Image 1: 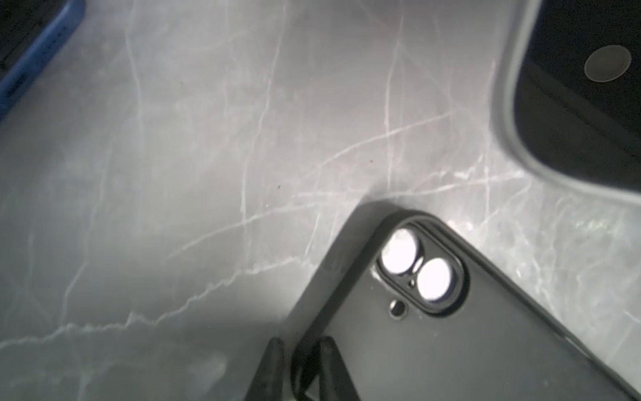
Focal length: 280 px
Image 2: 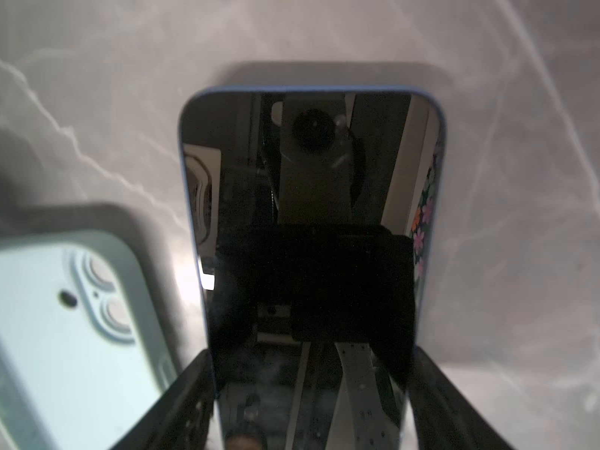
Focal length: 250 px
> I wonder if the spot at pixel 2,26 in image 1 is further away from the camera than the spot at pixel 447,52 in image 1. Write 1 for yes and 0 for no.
0
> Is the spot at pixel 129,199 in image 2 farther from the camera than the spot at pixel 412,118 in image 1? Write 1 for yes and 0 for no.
0
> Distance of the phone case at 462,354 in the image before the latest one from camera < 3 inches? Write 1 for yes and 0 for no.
0
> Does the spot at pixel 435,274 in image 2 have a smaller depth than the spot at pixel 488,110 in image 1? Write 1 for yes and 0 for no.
1
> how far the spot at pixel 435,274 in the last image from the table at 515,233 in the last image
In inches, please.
Roughly 1.1 inches.
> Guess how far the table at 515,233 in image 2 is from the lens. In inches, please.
Roughly 3.2 inches.
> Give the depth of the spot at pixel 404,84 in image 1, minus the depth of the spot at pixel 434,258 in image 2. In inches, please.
0.9 inches.
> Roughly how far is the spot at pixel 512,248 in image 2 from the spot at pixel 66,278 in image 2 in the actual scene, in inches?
Roughly 6.3 inches.
